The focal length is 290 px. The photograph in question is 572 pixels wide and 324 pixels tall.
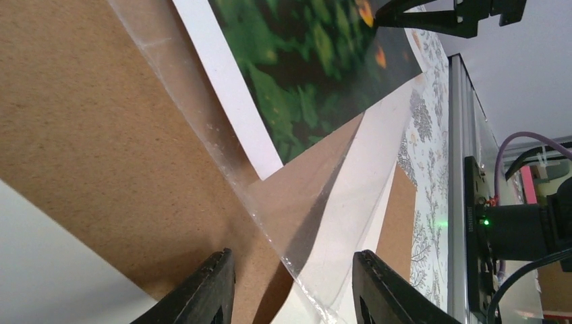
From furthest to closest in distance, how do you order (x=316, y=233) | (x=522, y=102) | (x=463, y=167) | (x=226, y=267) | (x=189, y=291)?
(x=522, y=102) > (x=463, y=167) > (x=316, y=233) > (x=226, y=267) > (x=189, y=291)

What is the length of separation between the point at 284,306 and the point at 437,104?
0.331 m

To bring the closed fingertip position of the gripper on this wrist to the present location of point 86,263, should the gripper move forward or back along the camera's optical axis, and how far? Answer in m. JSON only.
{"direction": "back", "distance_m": 0.024}

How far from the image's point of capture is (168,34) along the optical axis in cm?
9.9

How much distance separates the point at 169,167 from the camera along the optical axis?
0.091 m

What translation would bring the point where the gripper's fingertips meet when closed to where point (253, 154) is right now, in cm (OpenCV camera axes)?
(-1.5, -3.7, 1.7)

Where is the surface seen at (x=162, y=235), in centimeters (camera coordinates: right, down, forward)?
(-3.7, 2.2, 8.5)

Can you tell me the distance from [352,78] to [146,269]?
0.541 feet

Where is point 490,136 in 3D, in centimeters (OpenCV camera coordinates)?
(41.8, -5.2, 59.3)

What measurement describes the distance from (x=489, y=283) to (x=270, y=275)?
318mm

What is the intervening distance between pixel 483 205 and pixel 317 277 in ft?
1.022

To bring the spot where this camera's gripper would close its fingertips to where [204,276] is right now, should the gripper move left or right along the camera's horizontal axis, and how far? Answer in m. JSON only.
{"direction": "left", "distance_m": 0.023}

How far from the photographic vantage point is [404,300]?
0.060 m

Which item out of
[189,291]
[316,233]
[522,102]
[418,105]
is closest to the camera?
[189,291]

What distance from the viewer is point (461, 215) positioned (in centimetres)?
32.9

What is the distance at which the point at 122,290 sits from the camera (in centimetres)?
7.5

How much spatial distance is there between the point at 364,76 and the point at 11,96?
0.192 meters

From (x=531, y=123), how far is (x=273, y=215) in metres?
0.683

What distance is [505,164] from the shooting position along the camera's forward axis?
648 millimetres

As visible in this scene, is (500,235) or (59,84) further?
(500,235)

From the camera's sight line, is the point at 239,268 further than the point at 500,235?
No

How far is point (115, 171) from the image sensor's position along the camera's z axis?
7.9cm

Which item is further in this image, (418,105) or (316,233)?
(418,105)

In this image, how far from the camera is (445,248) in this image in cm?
28.3

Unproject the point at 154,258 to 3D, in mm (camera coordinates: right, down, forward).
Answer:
(-38, 28, 83)

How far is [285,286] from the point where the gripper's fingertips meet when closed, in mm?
27

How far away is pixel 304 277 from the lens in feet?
0.408
